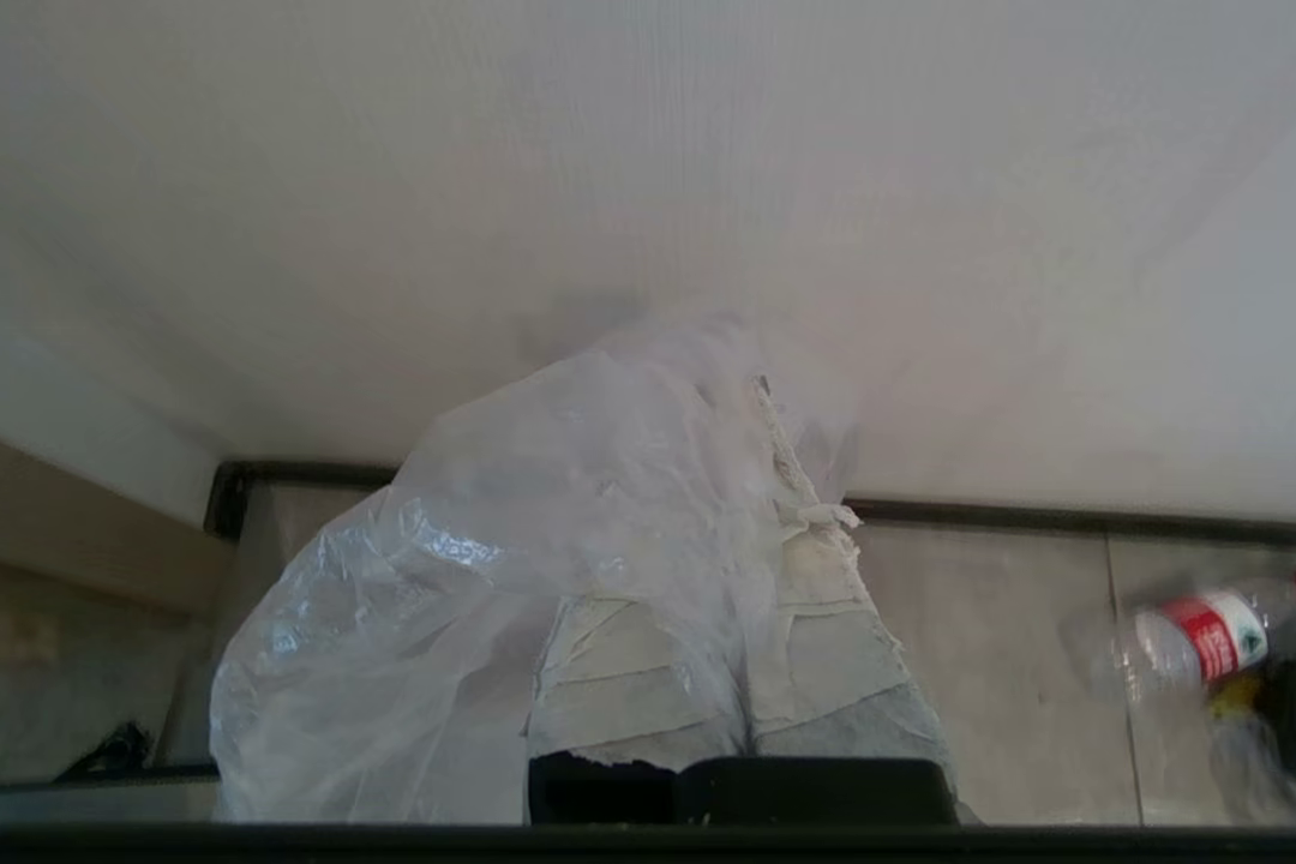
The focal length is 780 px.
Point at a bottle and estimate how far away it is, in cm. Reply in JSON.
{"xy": [1197, 637], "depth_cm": 61.1}
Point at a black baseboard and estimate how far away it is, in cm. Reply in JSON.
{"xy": [243, 472], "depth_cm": 75.0}
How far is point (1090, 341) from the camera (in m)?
0.408
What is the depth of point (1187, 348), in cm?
40.6
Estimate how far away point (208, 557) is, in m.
0.704
